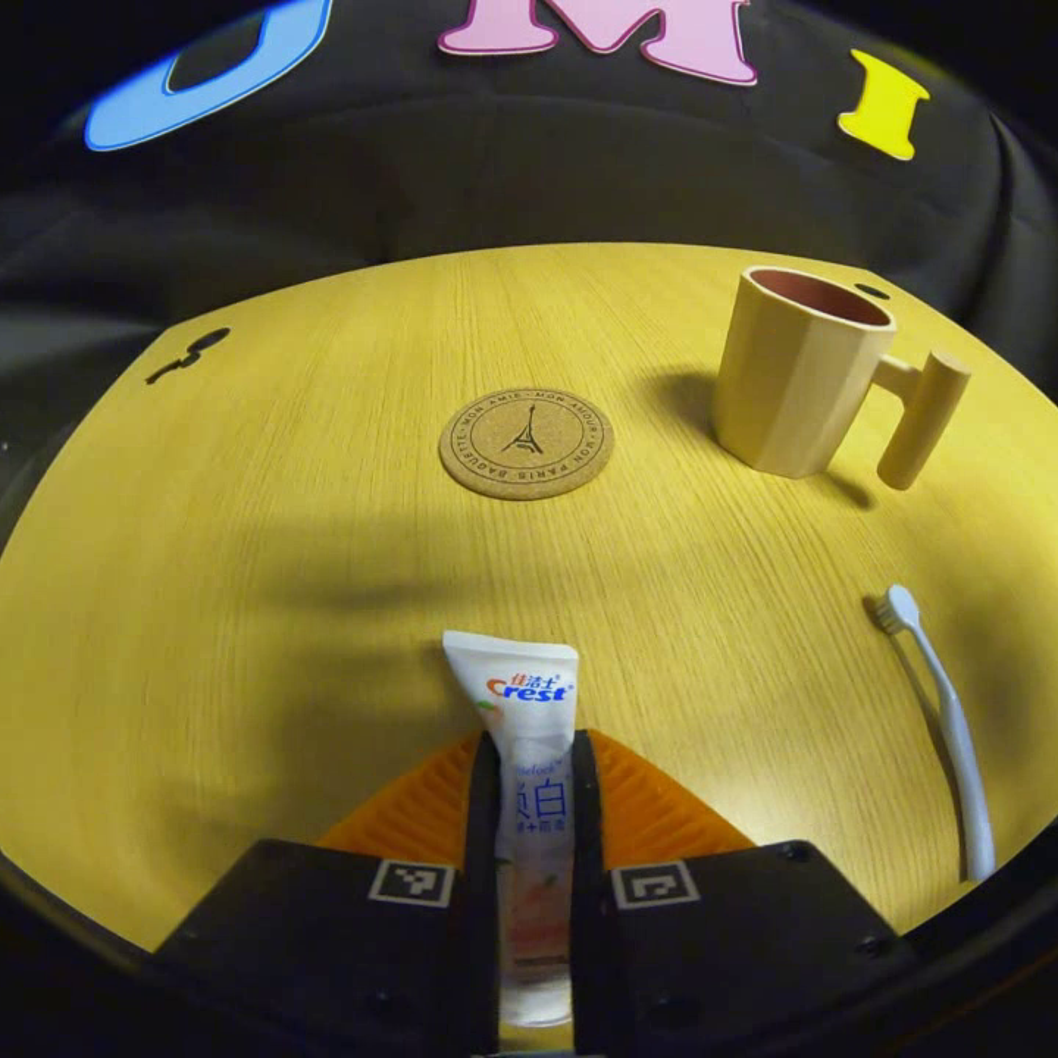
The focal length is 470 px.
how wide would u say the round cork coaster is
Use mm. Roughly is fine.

The width across the round cork coaster works out to 87 millimetres.

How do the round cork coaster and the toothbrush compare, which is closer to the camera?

Between the round cork coaster and the toothbrush, the one closer to the camera is the toothbrush.

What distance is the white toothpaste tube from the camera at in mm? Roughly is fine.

In this image, the depth of the white toothpaste tube is roughly 145 millimetres.

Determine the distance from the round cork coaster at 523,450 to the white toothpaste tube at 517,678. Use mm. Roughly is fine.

In the real scene, the round cork coaster at 523,450 and the white toothpaste tube at 517,678 are separated by 131 millimetres, point to point.

